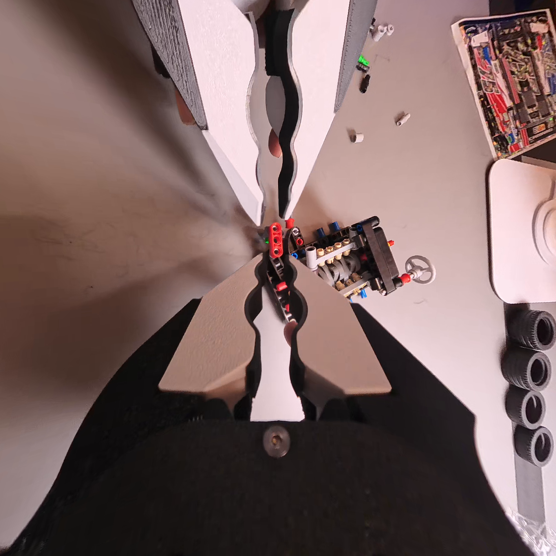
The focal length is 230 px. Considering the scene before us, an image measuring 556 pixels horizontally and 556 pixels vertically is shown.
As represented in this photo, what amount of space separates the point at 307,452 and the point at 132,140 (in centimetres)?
20.5

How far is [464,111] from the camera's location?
0.858 feet

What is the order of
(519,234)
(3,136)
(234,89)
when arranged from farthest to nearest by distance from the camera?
(519,234), (3,136), (234,89)

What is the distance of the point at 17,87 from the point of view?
0.145 m

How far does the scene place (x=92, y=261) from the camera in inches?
6.04

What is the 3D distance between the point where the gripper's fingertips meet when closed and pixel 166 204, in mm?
91

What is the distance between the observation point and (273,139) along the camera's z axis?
160 millimetres

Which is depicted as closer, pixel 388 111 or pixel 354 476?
pixel 354 476

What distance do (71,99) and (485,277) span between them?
0.401m

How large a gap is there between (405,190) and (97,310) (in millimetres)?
281

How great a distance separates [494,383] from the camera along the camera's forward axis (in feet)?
0.853

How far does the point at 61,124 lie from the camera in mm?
151

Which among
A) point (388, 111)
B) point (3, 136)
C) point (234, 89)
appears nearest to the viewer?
point (234, 89)

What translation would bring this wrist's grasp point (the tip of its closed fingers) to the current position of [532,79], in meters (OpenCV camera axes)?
(0.328, -0.241, 0.148)

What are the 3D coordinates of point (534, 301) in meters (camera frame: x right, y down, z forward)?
(0.308, 0.028, 0.280)

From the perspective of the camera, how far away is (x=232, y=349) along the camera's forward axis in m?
0.074

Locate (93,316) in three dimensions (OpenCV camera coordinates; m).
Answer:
(-0.121, 0.025, 0.153)

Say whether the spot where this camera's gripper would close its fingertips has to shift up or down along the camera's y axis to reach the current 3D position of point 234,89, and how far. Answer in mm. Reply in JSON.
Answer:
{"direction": "up", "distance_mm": 63}

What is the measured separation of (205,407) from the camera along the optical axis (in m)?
0.060

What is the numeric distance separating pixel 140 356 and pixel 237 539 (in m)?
0.052

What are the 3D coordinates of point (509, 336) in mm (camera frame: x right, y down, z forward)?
(267, 67, 269)

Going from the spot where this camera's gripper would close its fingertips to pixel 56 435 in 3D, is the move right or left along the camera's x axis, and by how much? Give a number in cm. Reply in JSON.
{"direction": "left", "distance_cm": 13.7}

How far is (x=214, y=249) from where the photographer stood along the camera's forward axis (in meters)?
0.177

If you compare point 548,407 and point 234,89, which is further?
point 548,407

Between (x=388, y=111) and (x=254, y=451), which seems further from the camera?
(x=388, y=111)

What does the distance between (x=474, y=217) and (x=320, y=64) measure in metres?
0.258
